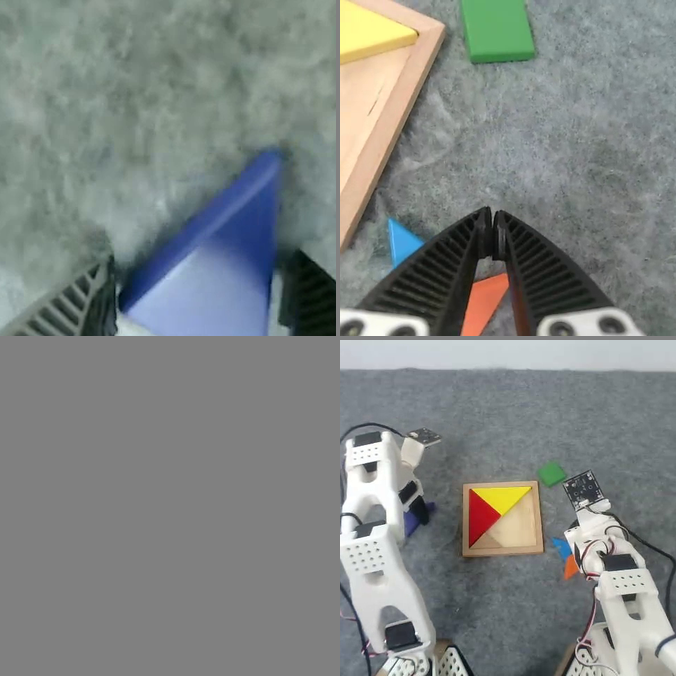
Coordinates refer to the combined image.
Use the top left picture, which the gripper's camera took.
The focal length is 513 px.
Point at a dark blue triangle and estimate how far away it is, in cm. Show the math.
Location: (213, 286)
Edge pixels: (150, 259), (274, 270)
Size in pixels = √((274 − 150)² + (270 − 259)²) = 124 px
True size ≈ 3.2 cm
Distance = focal length × true size ÷ size in pixels = 513 × 3.2 ÷ 124 = 13.2 cm
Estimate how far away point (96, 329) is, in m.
0.11
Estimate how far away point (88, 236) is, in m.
0.14
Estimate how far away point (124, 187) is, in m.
0.13
